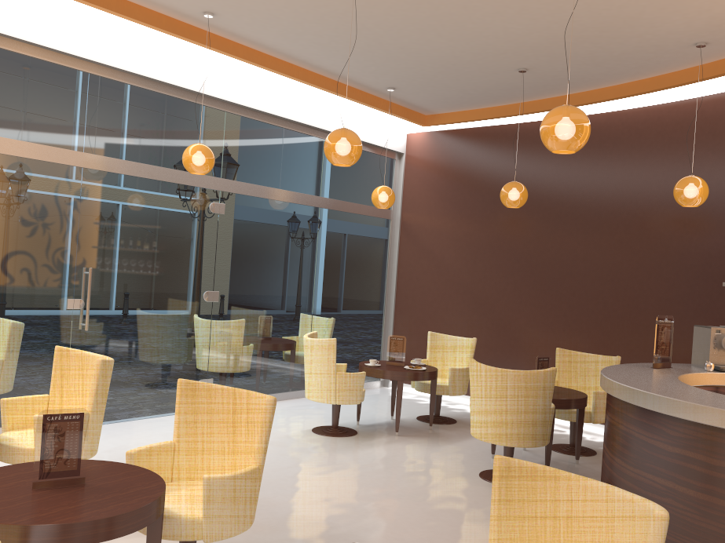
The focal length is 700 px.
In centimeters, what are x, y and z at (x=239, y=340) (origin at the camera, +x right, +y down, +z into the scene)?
(-144, 81, 823)

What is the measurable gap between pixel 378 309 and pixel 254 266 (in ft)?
8.26

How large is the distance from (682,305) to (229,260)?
5016 mm

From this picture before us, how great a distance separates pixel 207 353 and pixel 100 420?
10.8 feet

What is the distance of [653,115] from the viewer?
25.7ft

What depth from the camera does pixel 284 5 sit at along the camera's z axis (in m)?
6.17

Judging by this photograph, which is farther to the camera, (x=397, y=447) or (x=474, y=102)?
(x=474, y=102)

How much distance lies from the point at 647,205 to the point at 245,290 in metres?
4.72

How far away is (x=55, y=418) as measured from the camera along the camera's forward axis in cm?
299

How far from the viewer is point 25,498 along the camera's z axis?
2837 millimetres

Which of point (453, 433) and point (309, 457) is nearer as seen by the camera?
point (309, 457)

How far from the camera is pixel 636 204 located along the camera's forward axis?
793 centimetres

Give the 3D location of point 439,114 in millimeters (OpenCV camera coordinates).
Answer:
(1088, -2212, 9829)

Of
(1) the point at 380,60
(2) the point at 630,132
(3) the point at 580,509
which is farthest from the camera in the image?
(2) the point at 630,132

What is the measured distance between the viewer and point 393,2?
5.93 metres

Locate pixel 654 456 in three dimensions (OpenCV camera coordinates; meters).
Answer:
(1.71, 1.09, 4.06)

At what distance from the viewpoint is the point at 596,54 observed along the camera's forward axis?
6870 millimetres

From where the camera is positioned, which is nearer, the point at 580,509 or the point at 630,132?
the point at 580,509

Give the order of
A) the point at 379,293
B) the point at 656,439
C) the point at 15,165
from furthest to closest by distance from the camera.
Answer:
the point at 379,293 > the point at 15,165 > the point at 656,439

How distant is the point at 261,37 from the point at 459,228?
3.97m

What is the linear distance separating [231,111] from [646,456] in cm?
578

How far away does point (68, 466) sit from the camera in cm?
302

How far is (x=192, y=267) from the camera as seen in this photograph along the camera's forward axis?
766 centimetres
